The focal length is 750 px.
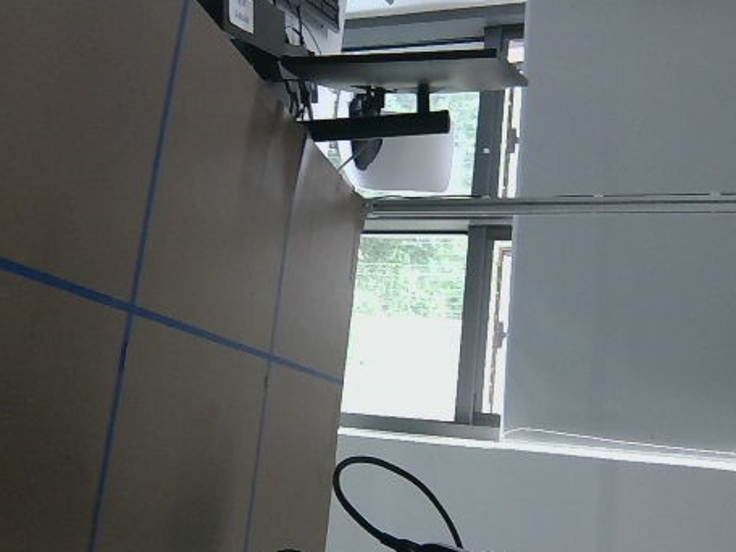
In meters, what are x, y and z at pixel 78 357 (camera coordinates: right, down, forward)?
(-0.290, 0.082, 0.736)

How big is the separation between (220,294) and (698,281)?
1988mm

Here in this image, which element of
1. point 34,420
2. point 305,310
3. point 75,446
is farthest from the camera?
point 305,310

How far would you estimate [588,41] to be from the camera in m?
2.864

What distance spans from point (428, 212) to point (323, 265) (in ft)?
0.955

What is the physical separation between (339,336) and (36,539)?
882mm

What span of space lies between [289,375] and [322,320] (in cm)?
17.6

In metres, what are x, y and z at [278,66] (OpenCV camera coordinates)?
(-0.150, -0.348, 1.258)

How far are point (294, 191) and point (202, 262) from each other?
330 millimetres

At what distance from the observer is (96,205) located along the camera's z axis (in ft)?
2.488

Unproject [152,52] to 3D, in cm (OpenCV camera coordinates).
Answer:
(-24.3, -25.2, 84.6)

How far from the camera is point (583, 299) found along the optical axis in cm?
263.3

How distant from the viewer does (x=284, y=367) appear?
1.248 meters

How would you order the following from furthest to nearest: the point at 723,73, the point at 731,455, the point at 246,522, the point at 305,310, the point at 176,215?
the point at 723,73
the point at 731,455
the point at 305,310
the point at 246,522
the point at 176,215

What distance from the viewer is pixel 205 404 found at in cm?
99.0

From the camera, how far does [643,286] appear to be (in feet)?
8.464

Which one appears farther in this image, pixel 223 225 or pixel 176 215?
pixel 223 225

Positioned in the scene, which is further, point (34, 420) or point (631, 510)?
point (631, 510)

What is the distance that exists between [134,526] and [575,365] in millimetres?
2012

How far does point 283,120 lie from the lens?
1.207 meters

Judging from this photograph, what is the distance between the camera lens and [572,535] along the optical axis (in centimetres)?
244.9

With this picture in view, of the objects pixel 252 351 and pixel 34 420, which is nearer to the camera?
pixel 34 420

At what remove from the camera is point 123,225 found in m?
0.805
